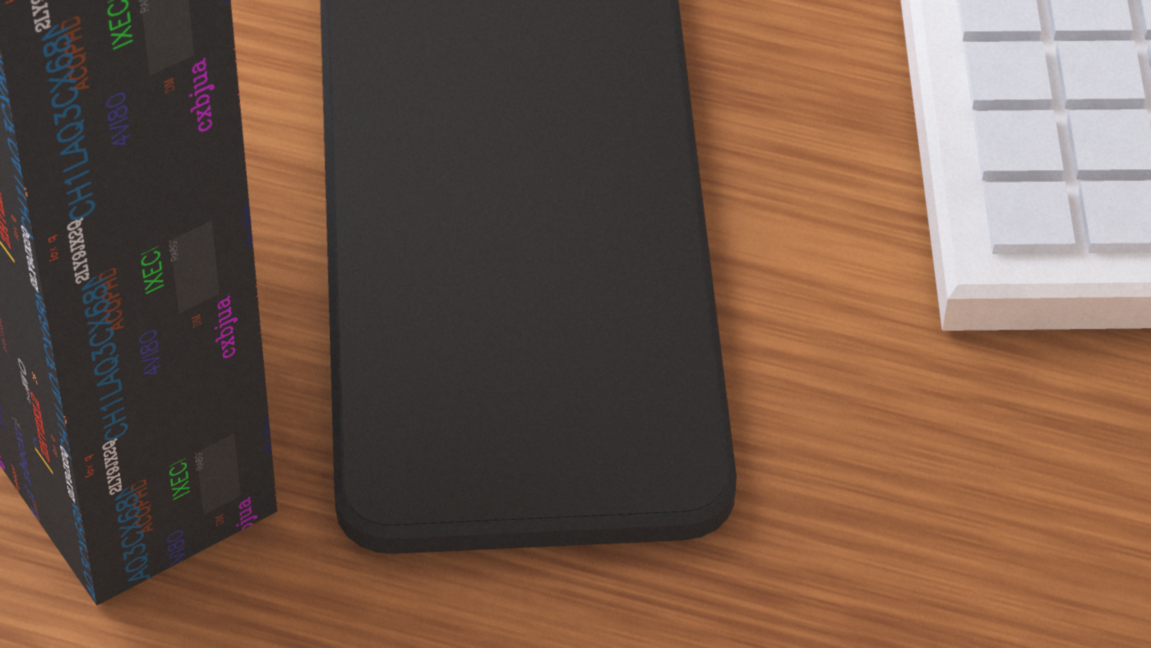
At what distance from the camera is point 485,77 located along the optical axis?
67.9 centimetres

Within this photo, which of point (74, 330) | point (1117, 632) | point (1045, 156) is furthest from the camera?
point (1045, 156)

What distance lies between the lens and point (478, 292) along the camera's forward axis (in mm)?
644

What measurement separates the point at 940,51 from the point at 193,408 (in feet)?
0.614

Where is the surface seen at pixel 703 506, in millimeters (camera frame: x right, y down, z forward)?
(24, 34, 613)

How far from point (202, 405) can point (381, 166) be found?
0.321 feet

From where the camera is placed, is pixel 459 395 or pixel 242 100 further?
pixel 242 100

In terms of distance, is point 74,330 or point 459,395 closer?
point 74,330

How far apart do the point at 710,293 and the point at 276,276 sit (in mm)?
87

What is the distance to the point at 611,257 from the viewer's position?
25.57 inches

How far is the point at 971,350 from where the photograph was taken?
64.7cm

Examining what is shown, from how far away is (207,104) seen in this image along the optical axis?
525 millimetres

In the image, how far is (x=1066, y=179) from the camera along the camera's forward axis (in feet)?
2.155

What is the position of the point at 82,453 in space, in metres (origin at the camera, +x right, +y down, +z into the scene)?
(-0.086, 0.022, 0.570)

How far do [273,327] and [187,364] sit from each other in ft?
0.257

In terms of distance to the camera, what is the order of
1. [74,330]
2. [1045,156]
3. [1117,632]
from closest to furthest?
[74,330] < [1117,632] < [1045,156]

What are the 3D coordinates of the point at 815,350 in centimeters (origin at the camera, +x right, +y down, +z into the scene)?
(4.7, 0.5, 64.7)

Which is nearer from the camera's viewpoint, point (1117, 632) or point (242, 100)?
point (1117, 632)

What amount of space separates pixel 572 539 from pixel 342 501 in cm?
4.4

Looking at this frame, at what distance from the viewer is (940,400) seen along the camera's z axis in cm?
64.0

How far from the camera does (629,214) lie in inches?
25.85

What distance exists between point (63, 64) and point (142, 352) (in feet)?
0.250

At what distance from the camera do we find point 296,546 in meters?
0.616
